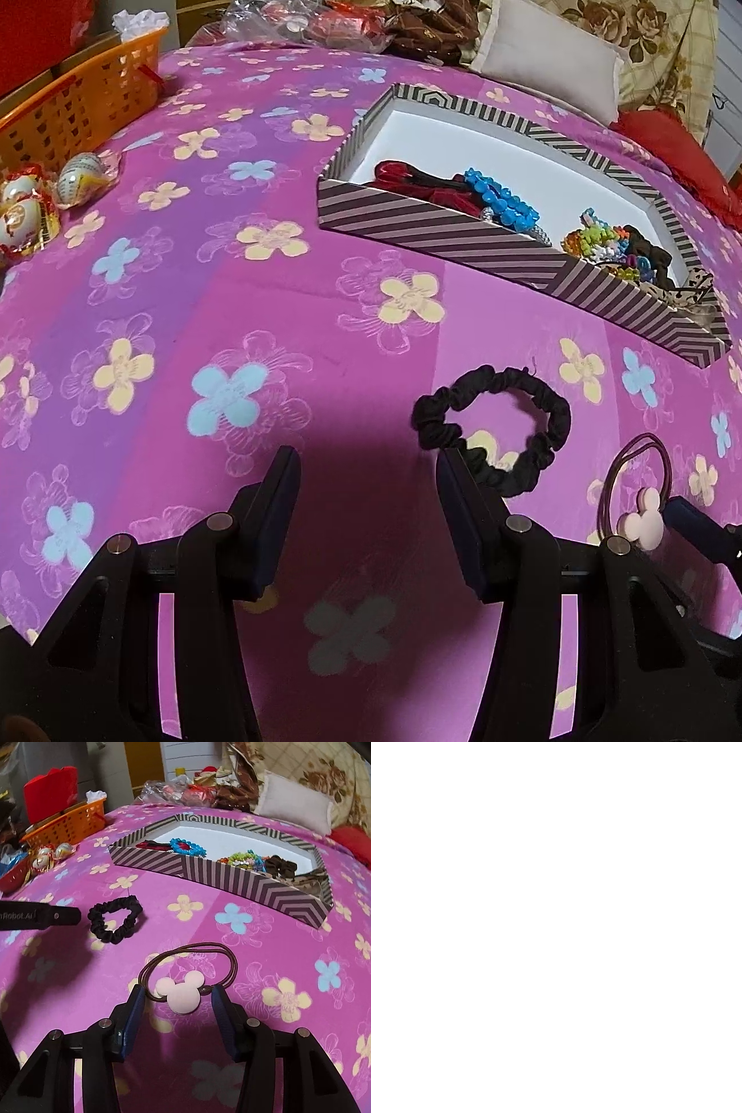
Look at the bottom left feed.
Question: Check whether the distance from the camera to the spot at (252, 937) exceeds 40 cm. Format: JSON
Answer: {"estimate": false}

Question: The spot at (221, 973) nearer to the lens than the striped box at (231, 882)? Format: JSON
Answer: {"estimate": true}

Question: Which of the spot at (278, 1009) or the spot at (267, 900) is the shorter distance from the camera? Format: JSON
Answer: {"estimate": "spot at (278, 1009)"}

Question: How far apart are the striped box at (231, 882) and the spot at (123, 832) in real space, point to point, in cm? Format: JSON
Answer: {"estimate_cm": 41.6}

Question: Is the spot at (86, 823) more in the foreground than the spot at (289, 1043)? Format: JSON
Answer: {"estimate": false}

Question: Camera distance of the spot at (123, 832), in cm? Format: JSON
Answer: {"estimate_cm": 44.7}

